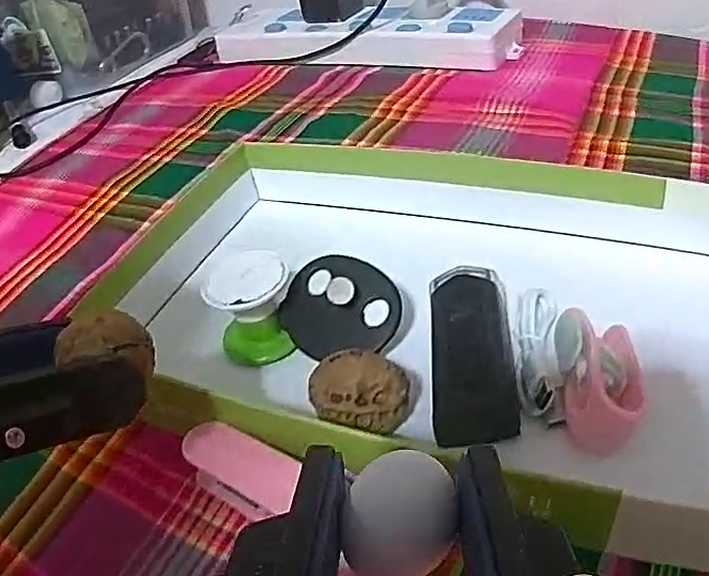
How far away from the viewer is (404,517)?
0.349ft

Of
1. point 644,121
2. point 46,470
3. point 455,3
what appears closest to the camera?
point 46,470

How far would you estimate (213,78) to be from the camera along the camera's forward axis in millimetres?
527

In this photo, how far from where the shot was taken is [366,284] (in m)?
0.243

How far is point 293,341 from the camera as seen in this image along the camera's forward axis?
0.244m

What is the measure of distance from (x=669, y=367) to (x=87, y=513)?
213mm

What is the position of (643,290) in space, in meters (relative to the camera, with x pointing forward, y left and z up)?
(0.243, -0.114, 0.000)

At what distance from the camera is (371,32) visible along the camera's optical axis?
47.1 cm

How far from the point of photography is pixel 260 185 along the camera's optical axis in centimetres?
33.6

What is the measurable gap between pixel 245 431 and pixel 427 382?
0.222ft

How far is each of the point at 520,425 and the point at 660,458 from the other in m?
0.047

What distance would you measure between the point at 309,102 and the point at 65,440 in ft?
1.147

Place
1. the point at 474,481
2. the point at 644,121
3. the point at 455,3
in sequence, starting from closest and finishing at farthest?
the point at 474,481 → the point at 644,121 → the point at 455,3

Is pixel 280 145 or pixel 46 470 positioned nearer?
pixel 46 470

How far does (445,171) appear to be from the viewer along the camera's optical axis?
28.2 centimetres

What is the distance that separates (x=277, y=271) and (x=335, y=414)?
6.3 cm

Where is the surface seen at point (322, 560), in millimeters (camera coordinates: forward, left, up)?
(87, 5, -38)

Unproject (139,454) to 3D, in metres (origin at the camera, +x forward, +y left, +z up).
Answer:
(0.226, 0.079, -0.060)

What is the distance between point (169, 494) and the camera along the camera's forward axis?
21.1cm

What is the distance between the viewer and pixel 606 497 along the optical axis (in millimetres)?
147

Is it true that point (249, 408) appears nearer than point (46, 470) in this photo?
Yes

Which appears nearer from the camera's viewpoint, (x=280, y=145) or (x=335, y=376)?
(x=335, y=376)

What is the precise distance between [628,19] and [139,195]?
1.316 ft
